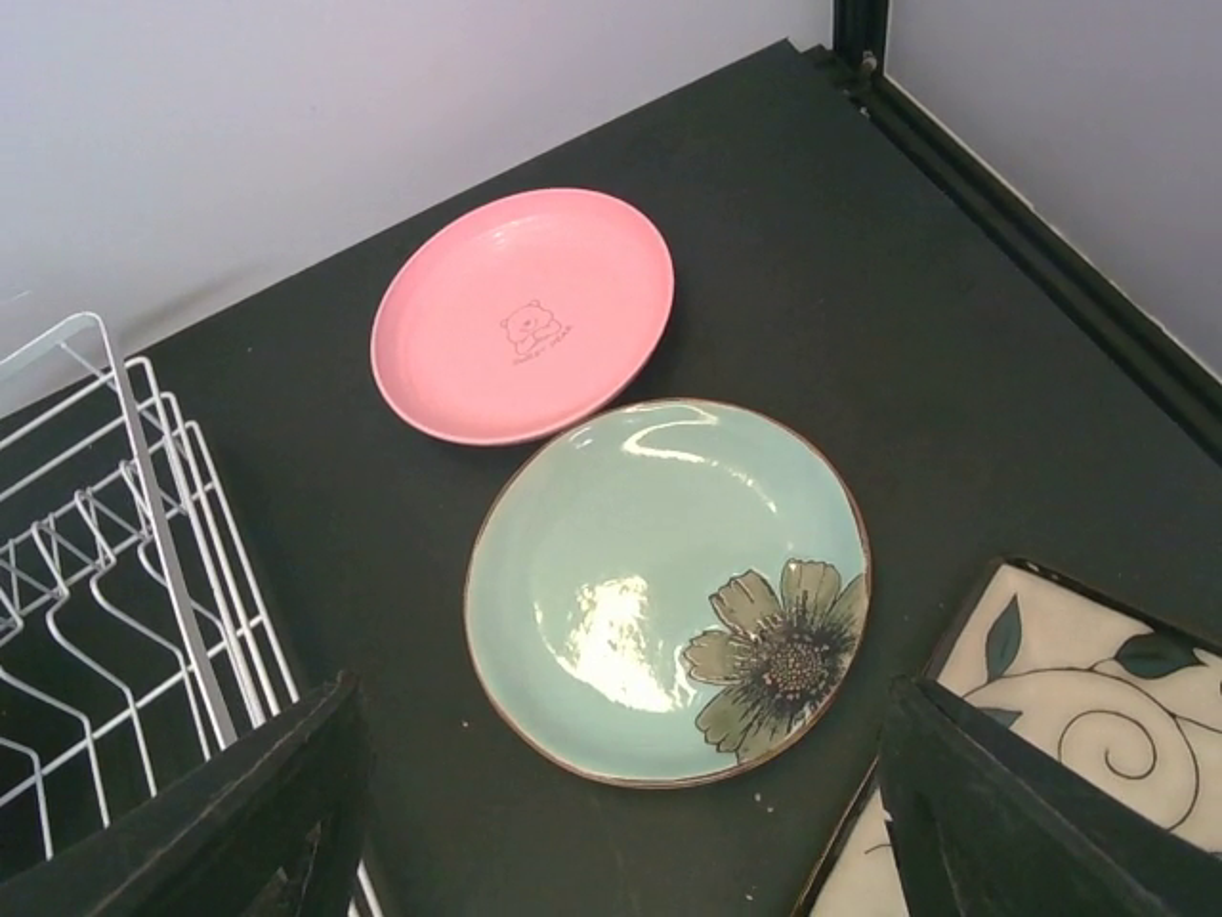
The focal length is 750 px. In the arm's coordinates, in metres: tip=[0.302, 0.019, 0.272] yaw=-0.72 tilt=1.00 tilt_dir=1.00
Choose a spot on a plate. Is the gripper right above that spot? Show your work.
Plate: pixel (669, 577)
Going straight down, the gripper lands at: (761, 842)
Gap right in the picture ≈ -0.035 m
Gap up in the picture ≈ 0.120 m
Picture right, in the arm's axes = (cos(yaw), sin(yaw)) = (cos(-0.72), sin(-0.72)) = (0.752, -0.659)
Picture up, in the arm's axes = (-sin(yaw), cos(yaw)) = (0.659, 0.752)
Move = gap right · picture right + gap up · picture up = -0.035 · (0.752, -0.659) + 0.120 · (0.659, 0.752) = (0.053, 0.113) m
New position = tip + move = (0.302, 0.019) + (0.053, 0.113) = (0.355, 0.132) m
Distance to move = √(0.053² + 0.113²) = 0.125 m
Lined up (within 0.02 m)? 0.125 ≥ 0.02, so no
